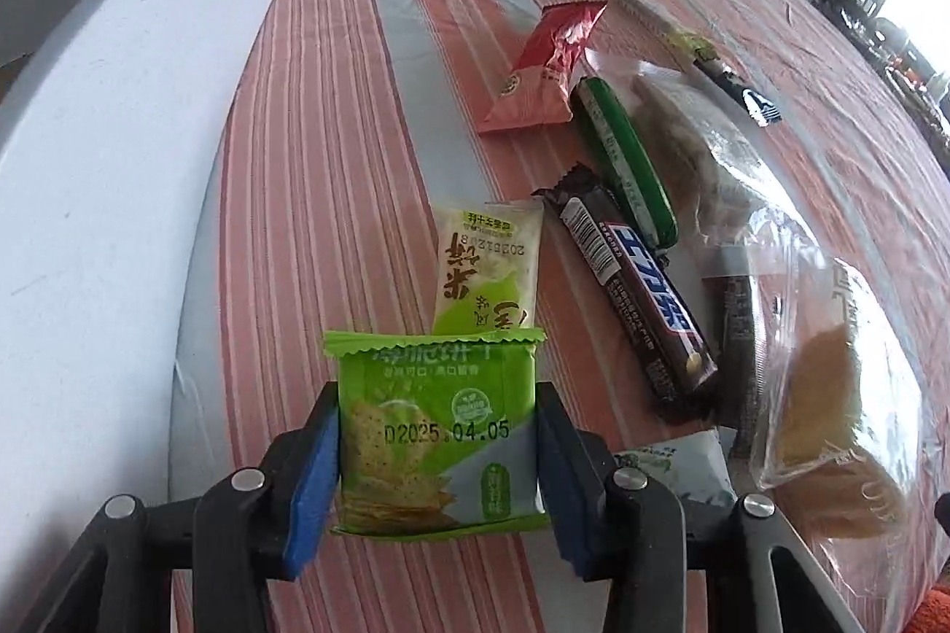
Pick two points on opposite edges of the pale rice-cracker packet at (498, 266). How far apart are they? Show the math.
Real size: about 3.4 cm
Opposite edges: (438, 266), (538, 267)
Size in the image = sqrt((538 - 438)^2 + (267 - 266)^2) = 100 px
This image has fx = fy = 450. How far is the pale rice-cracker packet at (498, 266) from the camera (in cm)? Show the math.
Depth = focal length * real size / size in the image = 450 * 3.4 / 100 = 15.3 cm
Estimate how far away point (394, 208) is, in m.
0.171
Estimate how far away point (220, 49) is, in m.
0.168
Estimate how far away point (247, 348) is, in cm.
14.2
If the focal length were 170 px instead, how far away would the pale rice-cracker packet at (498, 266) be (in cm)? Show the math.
Depth = focal length * real size / size in the image = 170 * 3.4 / 100 = 5.8 cm
